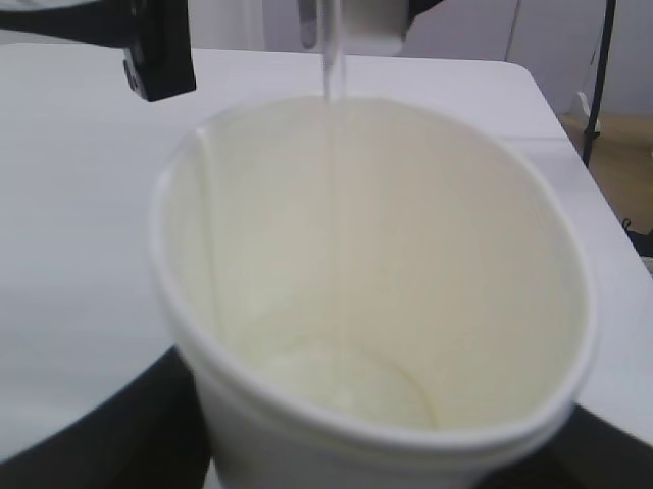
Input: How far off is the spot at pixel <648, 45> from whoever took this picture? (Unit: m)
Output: About 1.257 m.
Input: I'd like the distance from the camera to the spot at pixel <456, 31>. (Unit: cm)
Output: Estimated at 114.0 cm.
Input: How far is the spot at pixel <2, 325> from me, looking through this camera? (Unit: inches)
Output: It's about 9.1 in away.
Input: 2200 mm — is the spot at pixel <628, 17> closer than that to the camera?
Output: Yes.
